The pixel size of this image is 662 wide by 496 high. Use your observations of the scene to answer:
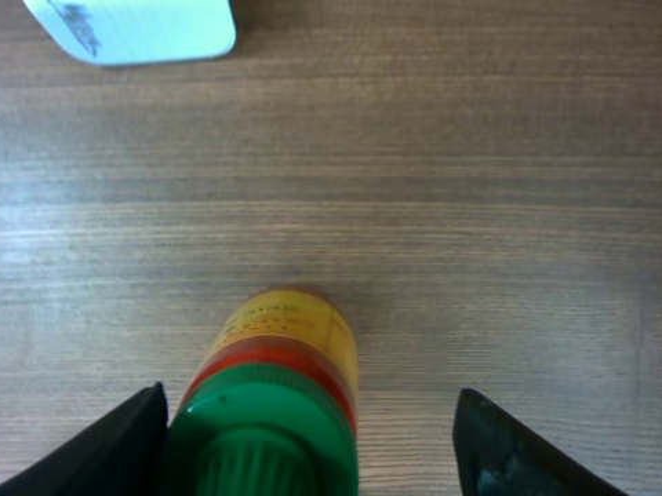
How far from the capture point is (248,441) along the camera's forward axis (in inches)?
3.18

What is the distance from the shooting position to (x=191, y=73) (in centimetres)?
24.2

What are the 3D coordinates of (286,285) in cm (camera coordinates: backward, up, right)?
(-24.0, -2.0, -2.4)

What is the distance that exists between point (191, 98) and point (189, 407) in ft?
0.648

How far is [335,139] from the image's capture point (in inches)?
9.59

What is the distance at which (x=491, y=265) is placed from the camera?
24.4cm

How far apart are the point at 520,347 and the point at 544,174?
0.311 ft

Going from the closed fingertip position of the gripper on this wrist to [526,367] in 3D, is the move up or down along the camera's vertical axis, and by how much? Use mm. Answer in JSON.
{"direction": "down", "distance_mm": 29}

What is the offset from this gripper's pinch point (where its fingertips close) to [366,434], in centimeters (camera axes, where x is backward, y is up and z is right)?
(-14.4, -6.5, 2.3)

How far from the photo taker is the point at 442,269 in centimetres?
24.3

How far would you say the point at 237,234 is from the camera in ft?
0.786

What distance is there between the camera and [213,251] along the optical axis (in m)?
0.239

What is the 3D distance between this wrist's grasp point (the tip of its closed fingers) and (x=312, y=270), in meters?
0.148

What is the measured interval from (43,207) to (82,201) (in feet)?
0.071

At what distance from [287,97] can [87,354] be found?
0.580 feet

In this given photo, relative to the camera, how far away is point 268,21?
24.4 centimetres

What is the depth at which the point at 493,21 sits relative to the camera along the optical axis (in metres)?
0.249

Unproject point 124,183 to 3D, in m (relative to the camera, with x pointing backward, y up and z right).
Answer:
(-0.238, 0.035, -0.112)

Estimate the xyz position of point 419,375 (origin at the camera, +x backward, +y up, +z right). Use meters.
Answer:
(-0.241, -0.068, 0.047)

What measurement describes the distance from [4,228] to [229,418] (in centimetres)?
22.3

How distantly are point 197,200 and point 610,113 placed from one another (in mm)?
230

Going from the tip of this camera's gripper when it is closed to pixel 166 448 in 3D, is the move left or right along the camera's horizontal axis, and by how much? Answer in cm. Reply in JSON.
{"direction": "left", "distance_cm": 2.7}
